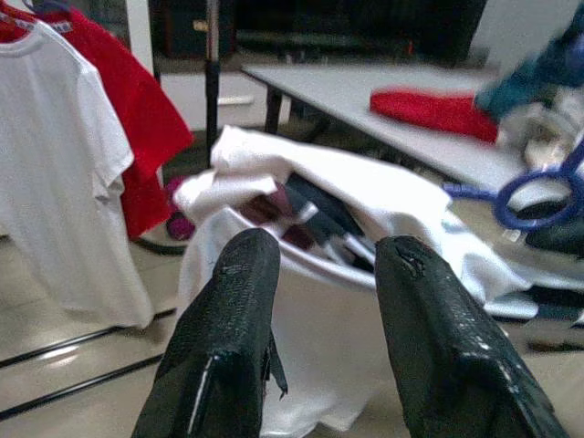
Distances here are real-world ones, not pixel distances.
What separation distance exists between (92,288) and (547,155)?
2.714 ft

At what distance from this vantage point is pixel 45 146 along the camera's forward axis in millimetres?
571

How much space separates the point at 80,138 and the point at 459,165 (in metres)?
0.541

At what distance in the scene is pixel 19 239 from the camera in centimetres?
70.8

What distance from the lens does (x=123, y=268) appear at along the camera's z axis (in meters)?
0.690

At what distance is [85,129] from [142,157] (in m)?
0.088

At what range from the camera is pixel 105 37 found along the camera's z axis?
19.54 inches

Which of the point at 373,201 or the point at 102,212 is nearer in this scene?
the point at 373,201

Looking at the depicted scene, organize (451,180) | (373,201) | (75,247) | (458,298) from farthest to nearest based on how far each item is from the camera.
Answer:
(75,247), (451,180), (373,201), (458,298)

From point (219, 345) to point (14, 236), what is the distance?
835mm

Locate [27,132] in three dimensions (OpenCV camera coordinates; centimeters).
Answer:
(-41.2, -13.8, 57.1)

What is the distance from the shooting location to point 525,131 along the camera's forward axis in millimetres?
553

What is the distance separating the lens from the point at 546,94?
54.4 centimetres

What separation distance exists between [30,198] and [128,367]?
47.8 cm

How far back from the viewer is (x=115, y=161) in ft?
1.817

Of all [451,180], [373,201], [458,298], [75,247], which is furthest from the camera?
[75,247]

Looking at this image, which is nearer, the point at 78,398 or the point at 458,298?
the point at 458,298

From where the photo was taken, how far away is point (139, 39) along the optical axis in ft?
3.536

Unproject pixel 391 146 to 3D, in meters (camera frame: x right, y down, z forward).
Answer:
(0.147, -0.111, 0.549)

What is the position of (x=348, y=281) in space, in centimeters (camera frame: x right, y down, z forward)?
(3.4, 3.7, 22.5)

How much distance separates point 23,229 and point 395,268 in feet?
2.658

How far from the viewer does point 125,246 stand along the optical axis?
26.36 inches

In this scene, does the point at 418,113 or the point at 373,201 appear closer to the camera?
the point at 373,201
